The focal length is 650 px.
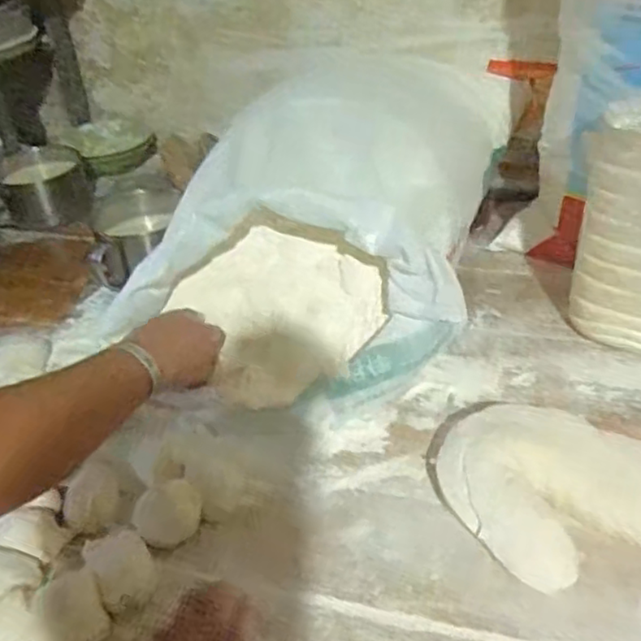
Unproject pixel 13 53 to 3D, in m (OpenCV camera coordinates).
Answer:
(-0.525, -0.457, 1.105)

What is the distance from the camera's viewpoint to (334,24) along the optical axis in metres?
1.041

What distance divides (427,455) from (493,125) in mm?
576

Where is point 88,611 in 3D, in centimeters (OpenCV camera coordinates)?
(-17.6, 22.0, 49.7)

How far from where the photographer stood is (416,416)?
0.647 metres

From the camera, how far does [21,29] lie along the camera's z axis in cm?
110.8

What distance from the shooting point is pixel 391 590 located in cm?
51.2

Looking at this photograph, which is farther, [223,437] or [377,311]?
[377,311]

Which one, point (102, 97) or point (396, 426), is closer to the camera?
point (396, 426)

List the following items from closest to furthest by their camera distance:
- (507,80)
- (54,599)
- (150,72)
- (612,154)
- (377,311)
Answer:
(54,599) → (612,154) → (377,311) → (507,80) → (150,72)

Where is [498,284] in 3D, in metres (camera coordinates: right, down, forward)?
(0.225, -0.045, 0.825)

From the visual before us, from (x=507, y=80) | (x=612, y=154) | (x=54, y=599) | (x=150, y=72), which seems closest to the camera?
(x=54, y=599)

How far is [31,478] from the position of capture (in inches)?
19.88

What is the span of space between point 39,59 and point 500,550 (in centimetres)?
112.9

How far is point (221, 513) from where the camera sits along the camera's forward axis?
0.569 metres

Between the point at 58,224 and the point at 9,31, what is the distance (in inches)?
13.45

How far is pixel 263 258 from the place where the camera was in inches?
29.43

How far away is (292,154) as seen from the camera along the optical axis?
0.732 metres

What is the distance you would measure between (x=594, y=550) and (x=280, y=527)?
253 mm

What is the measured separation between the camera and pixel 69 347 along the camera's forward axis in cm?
78.6

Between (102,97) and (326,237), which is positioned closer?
(326,237)

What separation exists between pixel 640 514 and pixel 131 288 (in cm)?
51.1

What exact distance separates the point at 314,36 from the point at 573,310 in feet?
2.052
